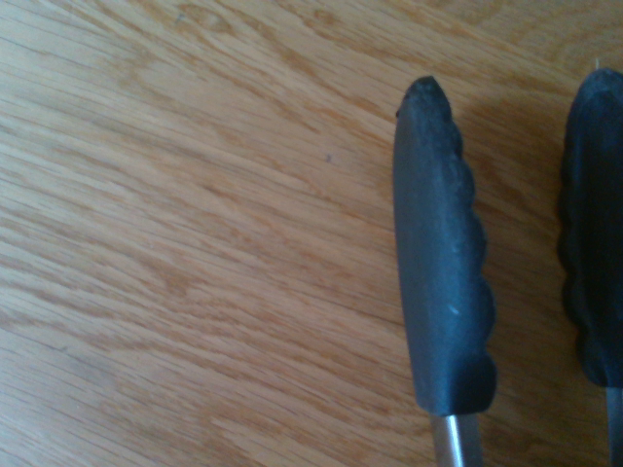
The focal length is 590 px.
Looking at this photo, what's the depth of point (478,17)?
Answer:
about 174 millimeters
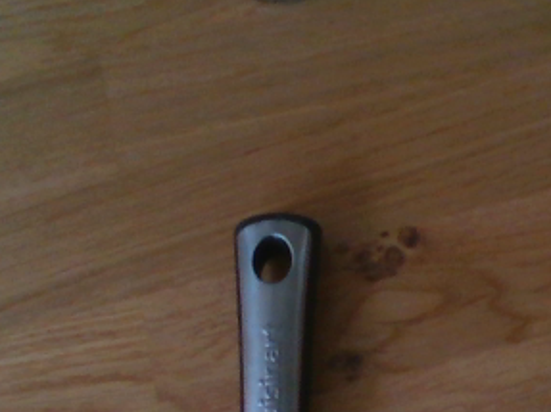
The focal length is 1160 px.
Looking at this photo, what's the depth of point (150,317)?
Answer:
about 397 millimeters
